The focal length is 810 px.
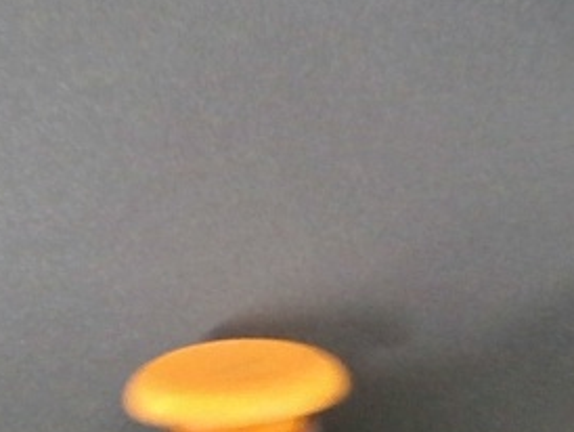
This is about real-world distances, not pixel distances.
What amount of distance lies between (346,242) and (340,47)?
3.8 cm

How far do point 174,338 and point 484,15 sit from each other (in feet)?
0.290

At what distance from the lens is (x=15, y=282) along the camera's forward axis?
16.8cm

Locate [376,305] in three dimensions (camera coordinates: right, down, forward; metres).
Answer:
(0.018, 0.018, 0.164)

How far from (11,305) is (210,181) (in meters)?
0.050

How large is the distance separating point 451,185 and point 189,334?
0.061 meters

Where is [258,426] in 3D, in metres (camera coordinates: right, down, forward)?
(-0.005, 0.037, 0.139)

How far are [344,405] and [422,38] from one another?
0.248 ft

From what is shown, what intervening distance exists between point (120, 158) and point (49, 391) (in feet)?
0.174

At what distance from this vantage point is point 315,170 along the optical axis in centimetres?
16.1

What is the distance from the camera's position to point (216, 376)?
0.146 m

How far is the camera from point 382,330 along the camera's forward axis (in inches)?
6.51

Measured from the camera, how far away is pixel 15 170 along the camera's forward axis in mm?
165

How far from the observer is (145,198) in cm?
16.4

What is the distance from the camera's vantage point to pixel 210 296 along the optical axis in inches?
6.55

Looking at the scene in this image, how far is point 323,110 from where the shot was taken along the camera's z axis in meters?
0.159

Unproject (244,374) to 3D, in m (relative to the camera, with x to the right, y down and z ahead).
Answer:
(-0.008, 0.029, 0.146)

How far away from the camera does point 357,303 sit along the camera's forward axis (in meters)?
0.165
